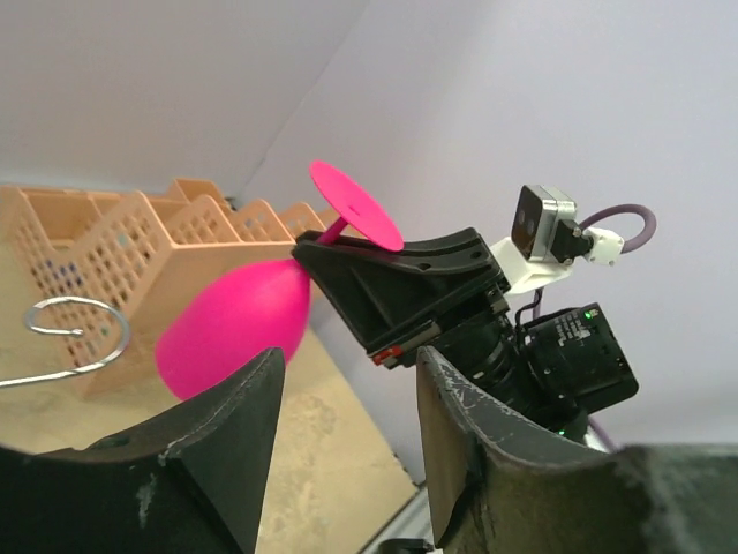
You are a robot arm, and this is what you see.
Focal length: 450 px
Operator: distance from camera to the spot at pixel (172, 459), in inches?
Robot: 2.5 in
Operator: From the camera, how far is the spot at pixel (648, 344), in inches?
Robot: 25.9 in
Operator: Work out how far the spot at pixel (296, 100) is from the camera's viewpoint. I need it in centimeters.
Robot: 91.4 cm
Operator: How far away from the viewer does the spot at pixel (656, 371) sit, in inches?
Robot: 25.8 in
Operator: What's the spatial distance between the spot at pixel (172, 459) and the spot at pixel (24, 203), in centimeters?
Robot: 65.5 cm
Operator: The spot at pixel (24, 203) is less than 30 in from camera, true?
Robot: yes
